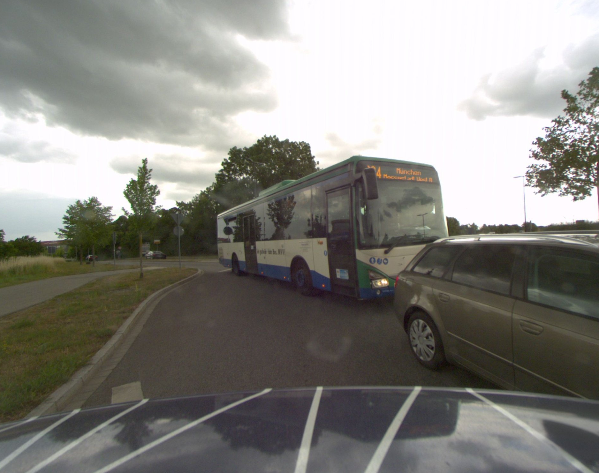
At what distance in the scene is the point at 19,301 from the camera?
9.96m

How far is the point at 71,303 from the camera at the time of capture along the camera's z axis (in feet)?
29.1

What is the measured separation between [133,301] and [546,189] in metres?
19.5

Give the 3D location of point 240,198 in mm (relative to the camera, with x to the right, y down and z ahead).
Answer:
(-7022, -4568, 35900)

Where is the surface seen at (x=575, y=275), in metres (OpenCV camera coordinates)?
(1.79, 0.26, 1.75)

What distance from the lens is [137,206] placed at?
43.5 feet

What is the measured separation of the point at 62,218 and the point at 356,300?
3477cm

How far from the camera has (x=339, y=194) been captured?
5451 millimetres

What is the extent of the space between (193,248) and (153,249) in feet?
59.3

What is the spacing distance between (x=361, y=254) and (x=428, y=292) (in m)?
2.08

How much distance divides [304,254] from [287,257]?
105 centimetres

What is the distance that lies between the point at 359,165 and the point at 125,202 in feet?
35.9

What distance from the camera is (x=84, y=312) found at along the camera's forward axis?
727 centimetres

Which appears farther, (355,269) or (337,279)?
(337,279)

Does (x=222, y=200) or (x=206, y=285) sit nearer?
(x=206, y=285)

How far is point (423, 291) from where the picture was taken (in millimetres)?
3110

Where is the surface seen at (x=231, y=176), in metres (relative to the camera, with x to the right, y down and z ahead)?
(-10.28, -9.14, 45.76)

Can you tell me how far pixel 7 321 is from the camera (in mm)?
7053

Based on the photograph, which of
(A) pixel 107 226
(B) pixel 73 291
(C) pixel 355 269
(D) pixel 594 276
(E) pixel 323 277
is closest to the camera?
(D) pixel 594 276

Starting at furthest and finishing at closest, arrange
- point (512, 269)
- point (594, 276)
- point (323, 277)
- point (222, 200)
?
point (222, 200)
point (323, 277)
point (512, 269)
point (594, 276)

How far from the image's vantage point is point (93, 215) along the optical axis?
25611 millimetres

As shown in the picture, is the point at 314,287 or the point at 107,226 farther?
the point at 107,226

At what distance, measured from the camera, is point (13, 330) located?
608 centimetres
